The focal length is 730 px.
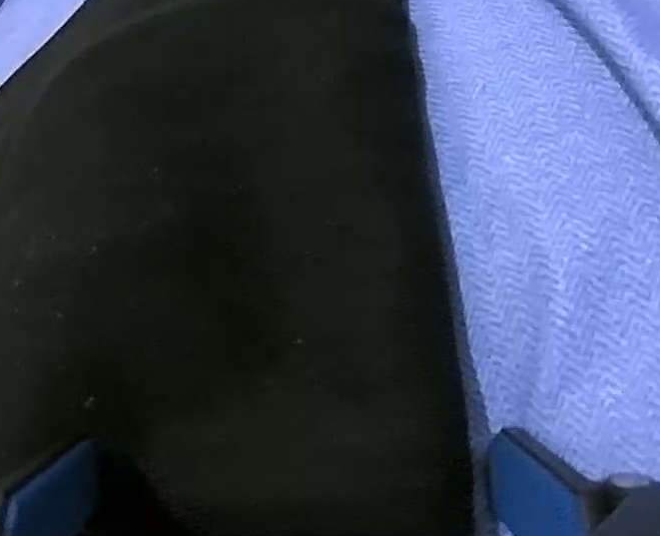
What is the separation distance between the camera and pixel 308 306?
15.6cm

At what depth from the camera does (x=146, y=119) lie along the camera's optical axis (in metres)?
0.183

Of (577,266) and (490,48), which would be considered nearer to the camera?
(577,266)

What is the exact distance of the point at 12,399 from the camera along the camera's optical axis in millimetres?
161

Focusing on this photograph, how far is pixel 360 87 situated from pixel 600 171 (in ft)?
0.203

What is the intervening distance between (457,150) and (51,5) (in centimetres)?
44.6

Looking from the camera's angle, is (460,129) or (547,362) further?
(460,129)

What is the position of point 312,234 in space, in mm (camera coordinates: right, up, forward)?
(-4, 7, 162)

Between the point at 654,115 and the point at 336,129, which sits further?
the point at 336,129

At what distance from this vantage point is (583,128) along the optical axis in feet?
0.517

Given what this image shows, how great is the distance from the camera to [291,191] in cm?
16.8

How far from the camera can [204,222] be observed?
6.55 inches

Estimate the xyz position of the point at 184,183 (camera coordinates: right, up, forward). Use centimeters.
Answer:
(-3.4, 2.0, 17.2)

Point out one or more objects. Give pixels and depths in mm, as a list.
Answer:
- pants (205, 226): 166 mm

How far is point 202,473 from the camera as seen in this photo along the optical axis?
0.149 m

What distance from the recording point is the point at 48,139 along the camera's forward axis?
7.43 inches

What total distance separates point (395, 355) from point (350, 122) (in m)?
0.058

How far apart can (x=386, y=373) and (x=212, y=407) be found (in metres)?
0.037
